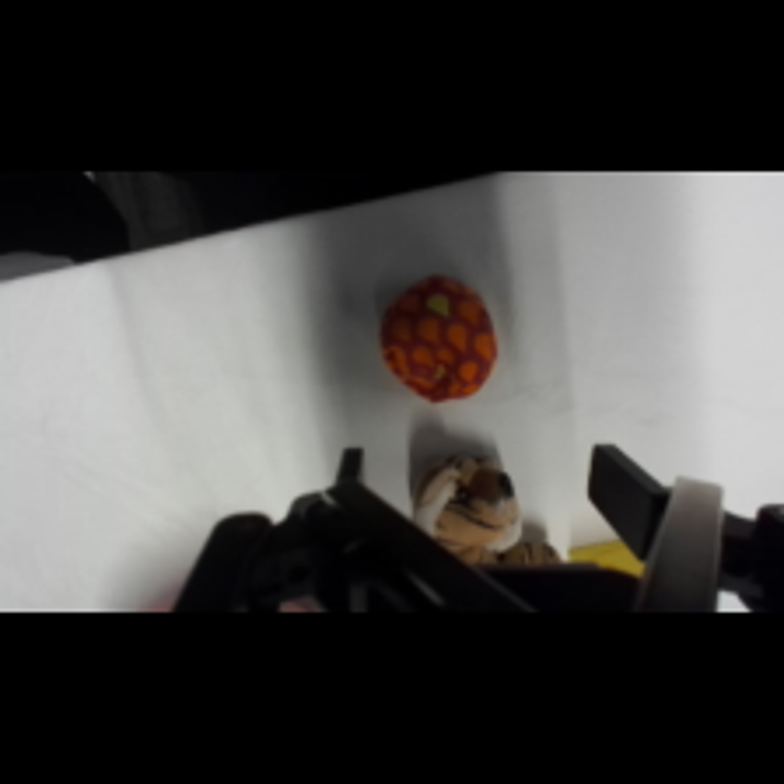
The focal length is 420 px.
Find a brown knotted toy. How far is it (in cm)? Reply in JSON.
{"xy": [467, 502], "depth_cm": 23.0}
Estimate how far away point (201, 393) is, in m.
0.260
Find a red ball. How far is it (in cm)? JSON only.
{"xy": [439, 337], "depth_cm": 21.8}
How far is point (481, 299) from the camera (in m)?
0.255
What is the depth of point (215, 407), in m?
0.262
